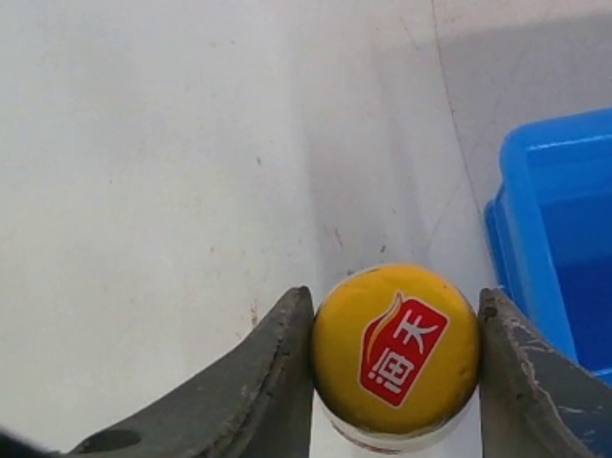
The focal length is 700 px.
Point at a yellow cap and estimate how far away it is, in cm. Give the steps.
Location: (395, 329)
Opposite edges: (395, 264), (395, 436)
Span in the image = 436 - 264 = 172 px
Physical span: about 3.1 cm
Depth = focal length * physical span / span in the image = 700 * 3.1 / 172 = 12.6 cm
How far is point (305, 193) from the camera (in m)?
0.332
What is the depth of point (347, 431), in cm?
13.5
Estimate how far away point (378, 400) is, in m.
0.126
